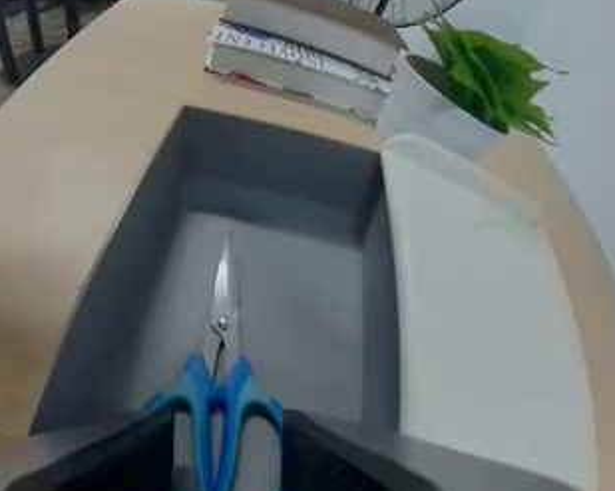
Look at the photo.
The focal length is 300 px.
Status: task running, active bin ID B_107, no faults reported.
Question: Which is nearest the camera out of the open grey box at pixel (297, 263) and point (221, 104)?
Answer: The open grey box at pixel (297, 263)

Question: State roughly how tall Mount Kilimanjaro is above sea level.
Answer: Mount Kilimanjaro is about 5,895 metres above sea level.

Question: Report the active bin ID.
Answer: The active bin ID is B_107.

Question: Report the depth value at point (46, 142). Measure in centimeters.
Answer: Approximately 16.3 cm

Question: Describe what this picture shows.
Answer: A gripper holds blue-handled scissors over an open grey box on a light wooden table, with books, a potted plant and a white tray-like object nearby.

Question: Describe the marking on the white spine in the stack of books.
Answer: Dark printed lettering, upside down

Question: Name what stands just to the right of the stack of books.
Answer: A green plant in a white pot

